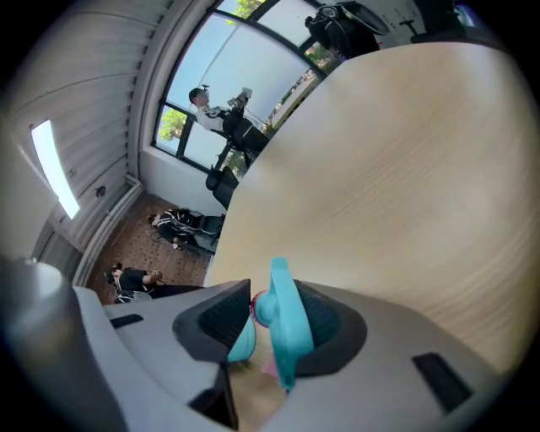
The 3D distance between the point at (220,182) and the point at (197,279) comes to 2.1 m.
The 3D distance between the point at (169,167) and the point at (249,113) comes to 1.8 m.
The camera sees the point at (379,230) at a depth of 0.1 m.
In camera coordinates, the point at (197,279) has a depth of 2.3 m.
